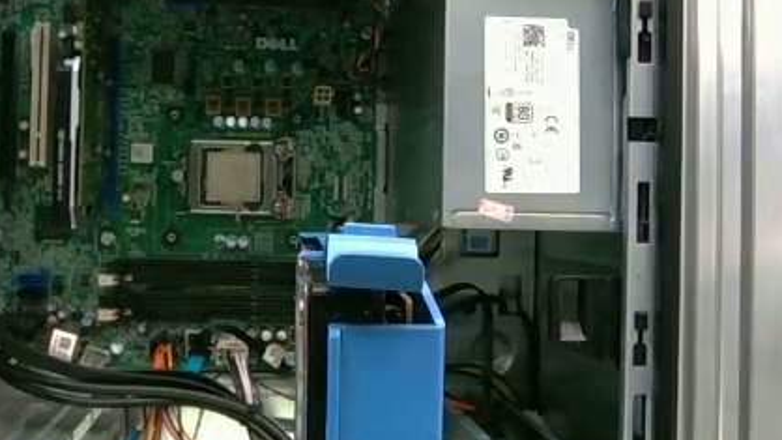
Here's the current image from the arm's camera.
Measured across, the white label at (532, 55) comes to 4 cm.
